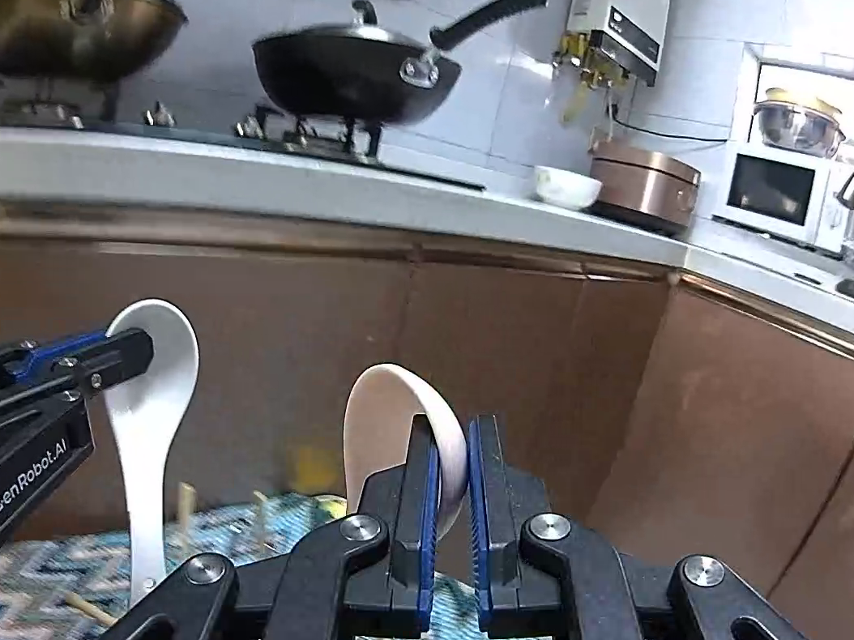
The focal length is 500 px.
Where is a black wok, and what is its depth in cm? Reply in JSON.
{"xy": [367, 73], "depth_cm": 58.3}
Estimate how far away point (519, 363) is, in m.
0.66
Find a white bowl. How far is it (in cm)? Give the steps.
Pixel: (570, 189)
Opposite edges: (534, 181), (596, 196)
Size in pixels = √((596 - 534)² + (196 - 181)²) = 64 px
Real size ≈ 16.1 cm
Distance from the camera = focal length · real size / size in pixels = 500 · 16.1 / 64 = 125.8 cm
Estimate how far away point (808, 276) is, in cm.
108.1
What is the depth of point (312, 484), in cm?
50.4
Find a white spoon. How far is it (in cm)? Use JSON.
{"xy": [147, 409], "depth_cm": 17.0}
